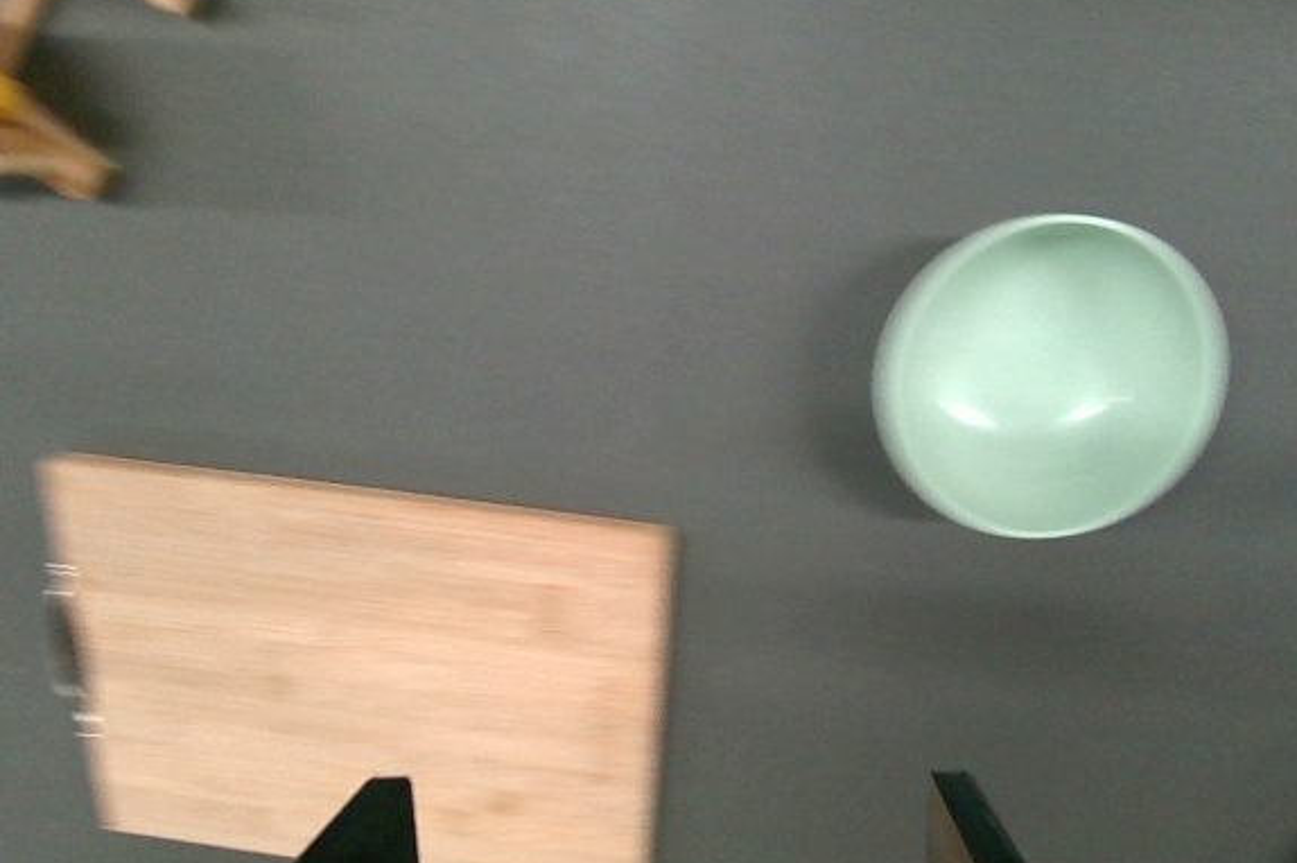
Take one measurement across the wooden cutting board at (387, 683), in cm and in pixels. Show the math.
Physical size ~ 33.7 cm
Edge pixels: (76, 645), (659, 717)
Size in the image = sqrt((659 - 76)**2 + (717 - 645)**2) = 587 px
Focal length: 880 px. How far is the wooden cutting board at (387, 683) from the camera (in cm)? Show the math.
Depth = focal length * physical size / size in the image = 880 * 33.7 / 587 = 50.5 cm
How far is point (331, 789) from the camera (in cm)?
50.8
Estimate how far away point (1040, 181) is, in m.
0.387
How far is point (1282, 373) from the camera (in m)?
0.402
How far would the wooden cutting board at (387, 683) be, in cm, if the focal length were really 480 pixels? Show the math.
Depth = focal length * physical size / size in the image = 480 * 33.7 / 587 = 27.6 cm
